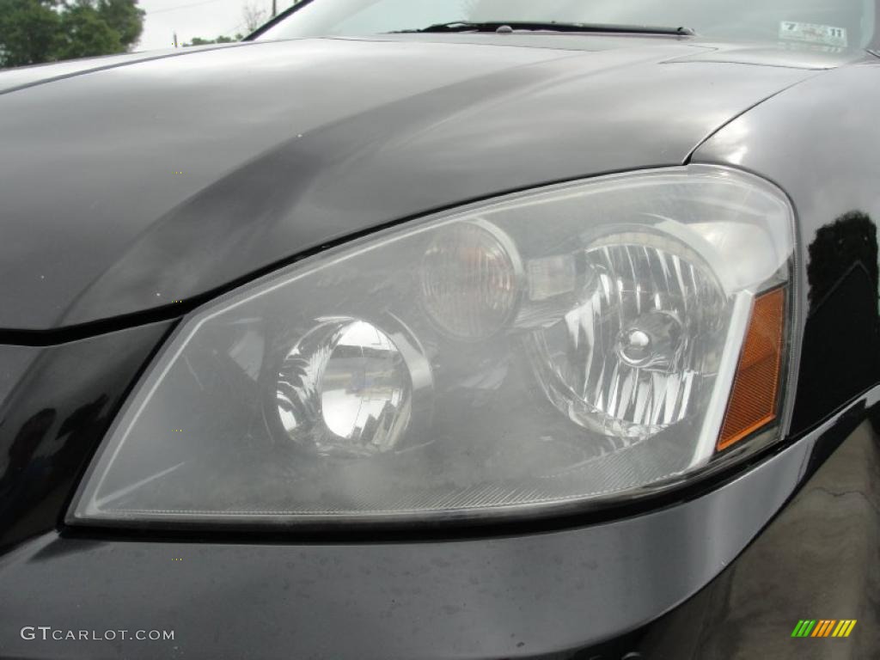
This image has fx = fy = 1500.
The surface at (704, 449) lies at roughly nine hundred sixty-three millimetres from the camera.
The camera is separated from the white sticker on windshield by one thousand seven hundred ninety-eight millimetres.
From the viewpoint of this photo, the orange reflector lens located at (756, 371) is nine hundred eighty-nine millimetres away.
Looking through the camera, the clear headlight lens located at (471, 362) is about nine hundred seventy-three millimetres away.
The surface at (177, 564) is at a depth of nine hundred twenty-one millimetres.
The surface at (388, 329) sits nine hundred eighty-four millimetres from the camera.
Going straight from the white sticker on windshield located at (813, 33) to the clear headlight lens located at (471, 362) covers one thousand three millimetres.
